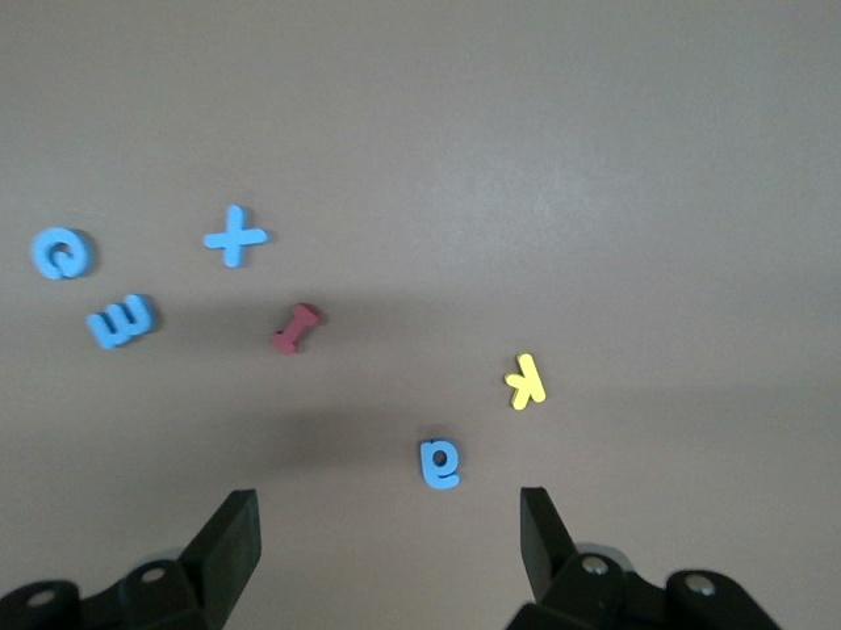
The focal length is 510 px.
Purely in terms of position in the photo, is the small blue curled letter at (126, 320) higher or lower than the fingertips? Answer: higher
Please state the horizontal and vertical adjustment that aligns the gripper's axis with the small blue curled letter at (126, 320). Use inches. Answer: 6.8 in left, 1.5 in up
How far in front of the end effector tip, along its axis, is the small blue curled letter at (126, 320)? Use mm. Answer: approx. 160 mm
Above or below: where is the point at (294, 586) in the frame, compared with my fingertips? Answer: below
